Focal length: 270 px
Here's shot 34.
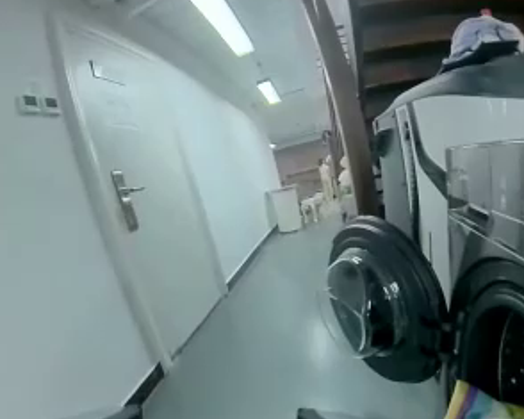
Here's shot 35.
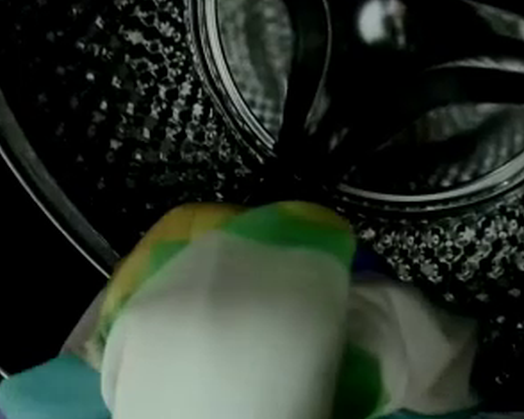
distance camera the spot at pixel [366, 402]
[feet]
~0.2 ft.
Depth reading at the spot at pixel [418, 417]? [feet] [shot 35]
~0.2 ft.
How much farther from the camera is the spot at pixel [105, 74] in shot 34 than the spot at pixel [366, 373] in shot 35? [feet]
4.6 ft.
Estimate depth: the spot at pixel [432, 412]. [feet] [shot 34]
~2.3 ft.
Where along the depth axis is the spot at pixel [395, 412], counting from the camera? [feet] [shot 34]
~2.5 ft.
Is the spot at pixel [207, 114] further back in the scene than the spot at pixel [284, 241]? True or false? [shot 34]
False.
